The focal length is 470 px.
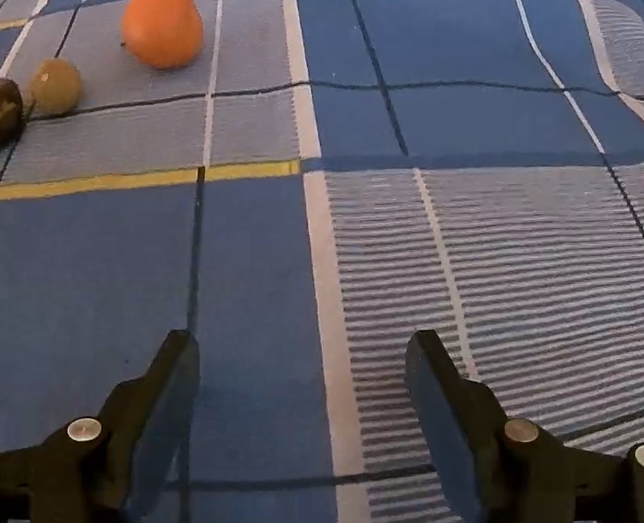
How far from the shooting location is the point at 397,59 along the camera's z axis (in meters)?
0.203

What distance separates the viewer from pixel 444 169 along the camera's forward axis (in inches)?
6.61

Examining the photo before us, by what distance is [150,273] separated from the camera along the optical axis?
0.142m

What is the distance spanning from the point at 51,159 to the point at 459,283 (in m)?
0.167

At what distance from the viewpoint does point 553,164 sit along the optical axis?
6.77 inches

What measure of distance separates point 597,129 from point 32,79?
26.3 centimetres

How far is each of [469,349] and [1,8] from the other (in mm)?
362

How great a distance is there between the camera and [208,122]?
0.179 metres

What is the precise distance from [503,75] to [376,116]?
76mm

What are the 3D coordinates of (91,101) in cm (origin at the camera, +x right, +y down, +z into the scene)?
(-10.8, -7.3, 18.8)

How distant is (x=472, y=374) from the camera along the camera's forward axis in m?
0.126

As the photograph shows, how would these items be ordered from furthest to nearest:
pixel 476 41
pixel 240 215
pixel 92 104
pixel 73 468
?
pixel 476 41, pixel 92 104, pixel 240 215, pixel 73 468

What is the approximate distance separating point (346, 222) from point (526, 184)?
0.241 ft

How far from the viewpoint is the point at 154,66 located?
19.3 centimetres

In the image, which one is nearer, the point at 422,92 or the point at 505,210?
the point at 505,210

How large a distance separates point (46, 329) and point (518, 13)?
0.269 meters

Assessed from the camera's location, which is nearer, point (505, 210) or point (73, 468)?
point (73, 468)

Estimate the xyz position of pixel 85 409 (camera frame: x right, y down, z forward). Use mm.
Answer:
(-67, 44, 117)

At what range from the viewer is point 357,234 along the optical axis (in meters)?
0.151

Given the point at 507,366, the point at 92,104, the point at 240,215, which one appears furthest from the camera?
the point at 92,104

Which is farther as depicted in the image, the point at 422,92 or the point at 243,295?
the point at 422,92

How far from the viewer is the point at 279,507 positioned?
10.5cm

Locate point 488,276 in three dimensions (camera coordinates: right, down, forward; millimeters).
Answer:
(54, 6, 144)
